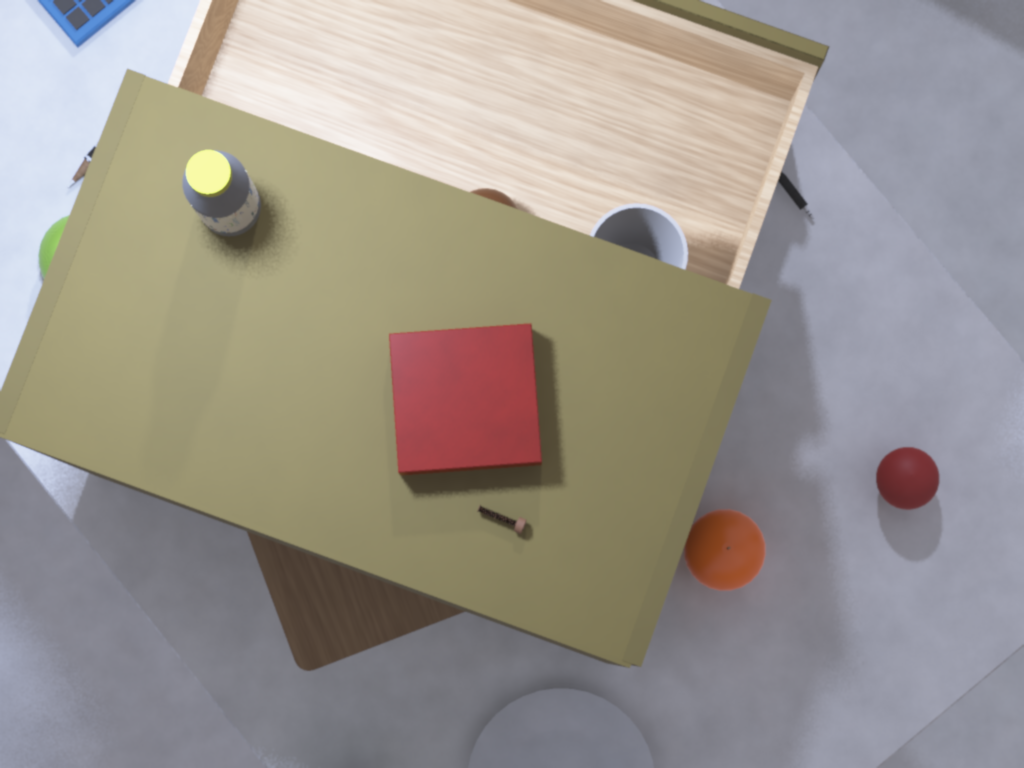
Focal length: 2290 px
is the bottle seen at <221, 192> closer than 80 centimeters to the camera No.
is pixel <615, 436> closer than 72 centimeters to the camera No.
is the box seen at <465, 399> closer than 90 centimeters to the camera No.
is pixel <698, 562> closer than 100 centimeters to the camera No.
